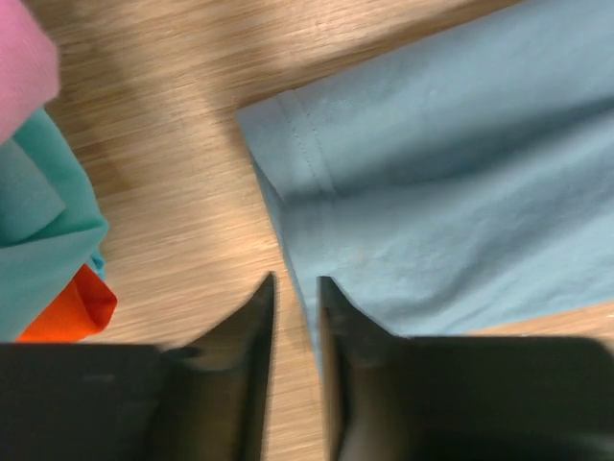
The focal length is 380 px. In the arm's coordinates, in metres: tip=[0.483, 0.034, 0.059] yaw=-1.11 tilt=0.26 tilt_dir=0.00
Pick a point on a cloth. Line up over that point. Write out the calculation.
Cloth: at (436, 177)
Spot straight below the gripper: (289, 217)
Error right in the image: about 0.070 m
Error up in the image: about 0.018 m
Image right, in the arm's axes = (cos(yaw), sin(yaw)) = (cos(-1.11), sin(-1.11)) = (0.445, -0.896)
Image up, in the arm's axes = (-sin(yaw), cos(yaw)) = (0.896, 0.445)
Move = error right * image right + error up * image up = 0.070 * (0.445, -0.896) + 0.018 * (0.896, 0.445) = (0.047, -0.055) m
Target = tip + move = (0.483, 0.034) + (0.047, -0.055) = (0.530, -0.021) m
Distance to move = sqrt(0.047^2 + (-0.055)^2) = 0.072 m
Lined up already (within 0.02 m)? 0.072 >= 0.02, so no
